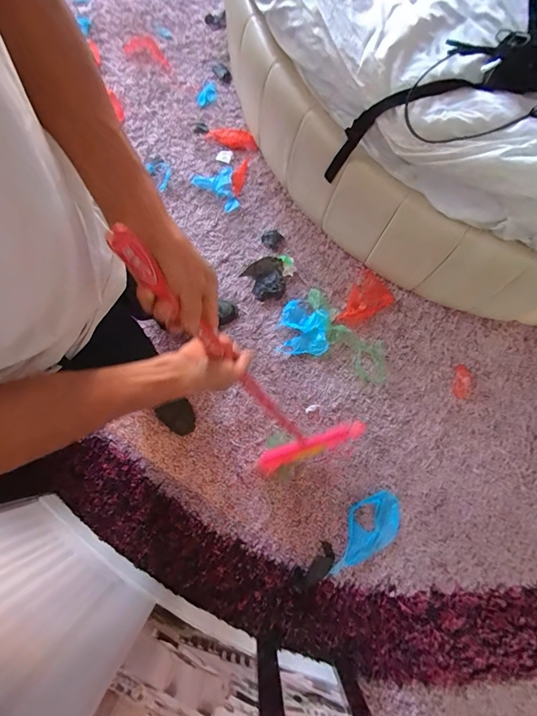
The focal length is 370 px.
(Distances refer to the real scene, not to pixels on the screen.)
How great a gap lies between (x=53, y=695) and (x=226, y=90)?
1.772 metres

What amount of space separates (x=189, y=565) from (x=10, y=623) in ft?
1.660

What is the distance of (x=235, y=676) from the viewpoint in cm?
85.8

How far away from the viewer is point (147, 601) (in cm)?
94.3

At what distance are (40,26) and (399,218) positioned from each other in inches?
35.46

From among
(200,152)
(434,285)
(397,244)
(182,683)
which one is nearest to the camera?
(182,683)

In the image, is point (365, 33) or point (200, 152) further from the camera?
point (200, 152)

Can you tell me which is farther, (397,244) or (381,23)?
(397,244)

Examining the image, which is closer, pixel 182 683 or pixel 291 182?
pixel 182 683

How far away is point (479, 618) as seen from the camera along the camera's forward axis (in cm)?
107.8

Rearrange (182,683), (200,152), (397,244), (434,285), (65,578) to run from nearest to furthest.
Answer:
(182,683) → (65,578) → (397,244) → (434,285) → (200,152)

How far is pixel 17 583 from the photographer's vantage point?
73.5cm

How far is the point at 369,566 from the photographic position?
1.106 metres

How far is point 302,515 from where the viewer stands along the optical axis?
3.713 ft

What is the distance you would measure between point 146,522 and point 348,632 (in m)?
0.658

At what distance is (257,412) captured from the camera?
1.192 m

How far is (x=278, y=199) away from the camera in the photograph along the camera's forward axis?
4.419 feet

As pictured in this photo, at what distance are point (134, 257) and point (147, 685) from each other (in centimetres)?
80.7

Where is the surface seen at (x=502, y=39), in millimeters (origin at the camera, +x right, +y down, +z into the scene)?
(495, -674, 791)

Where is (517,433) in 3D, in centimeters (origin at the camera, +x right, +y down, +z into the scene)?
(79.4, 24.0, 119.5)

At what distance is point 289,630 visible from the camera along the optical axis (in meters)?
1.054

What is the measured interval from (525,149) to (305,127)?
56.3cm

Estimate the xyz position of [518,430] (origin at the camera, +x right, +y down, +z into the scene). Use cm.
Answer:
(79.9, 23.3, 119.8)
